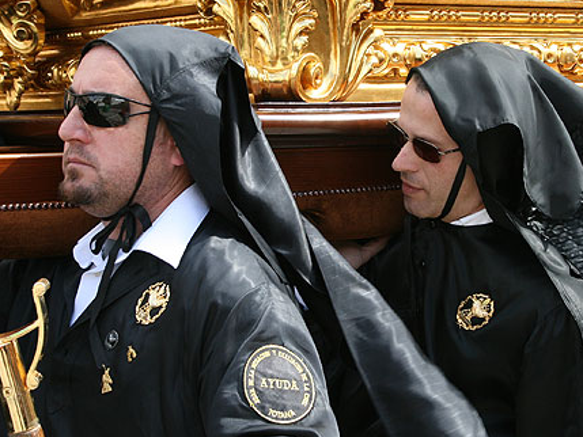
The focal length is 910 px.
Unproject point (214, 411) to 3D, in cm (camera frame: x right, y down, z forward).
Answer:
(-15, 37, 175)

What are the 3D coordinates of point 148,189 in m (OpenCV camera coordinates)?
(-0.33, -0.07, 2.11)

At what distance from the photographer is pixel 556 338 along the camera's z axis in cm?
222

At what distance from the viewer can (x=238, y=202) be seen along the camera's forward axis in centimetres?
207

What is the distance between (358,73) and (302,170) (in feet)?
1.09

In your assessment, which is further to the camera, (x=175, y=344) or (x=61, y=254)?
(x=61, y=254)

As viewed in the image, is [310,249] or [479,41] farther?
[479,41]

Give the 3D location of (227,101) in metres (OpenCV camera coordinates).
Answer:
(-0.14, -0.26, 2.06)

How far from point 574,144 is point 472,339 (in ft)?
1.97

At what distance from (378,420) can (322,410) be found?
2.02 ft

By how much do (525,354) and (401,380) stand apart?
399 millimetres

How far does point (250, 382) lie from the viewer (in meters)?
1.73

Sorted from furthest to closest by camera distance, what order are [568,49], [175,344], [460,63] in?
[568,49] > [460,63] > [175,344]

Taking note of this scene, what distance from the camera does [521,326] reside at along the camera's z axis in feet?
7.34

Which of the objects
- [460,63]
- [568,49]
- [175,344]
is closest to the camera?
[175,344]

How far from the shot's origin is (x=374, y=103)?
8.46 ft

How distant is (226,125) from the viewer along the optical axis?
206 centimetres

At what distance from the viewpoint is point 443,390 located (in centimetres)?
205

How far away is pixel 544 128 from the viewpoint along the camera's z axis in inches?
89.7

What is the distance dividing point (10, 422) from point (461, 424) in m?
1.02

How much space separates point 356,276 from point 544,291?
0.52m

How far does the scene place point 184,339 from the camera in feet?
6.33
